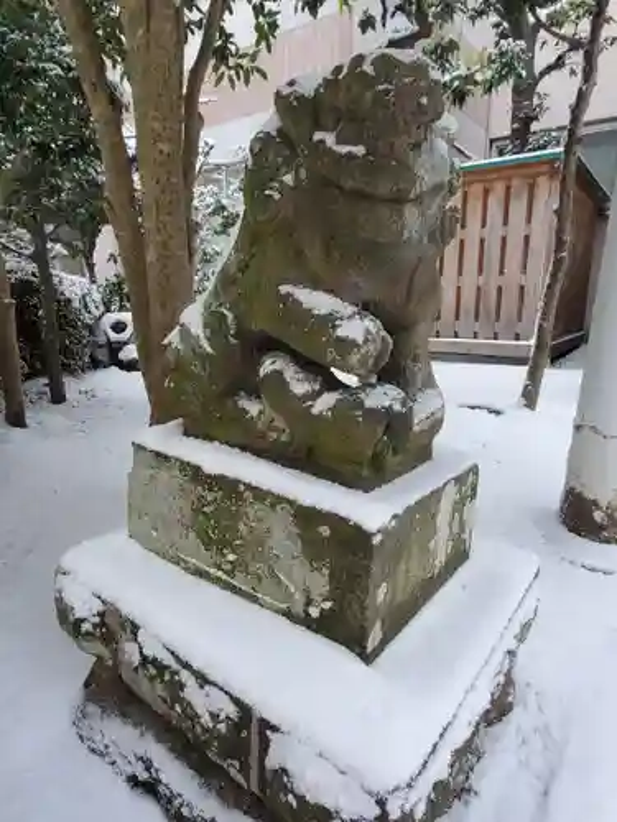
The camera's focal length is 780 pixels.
- So how long's the stone komainu statue, in centimeters? Number only.
= 78
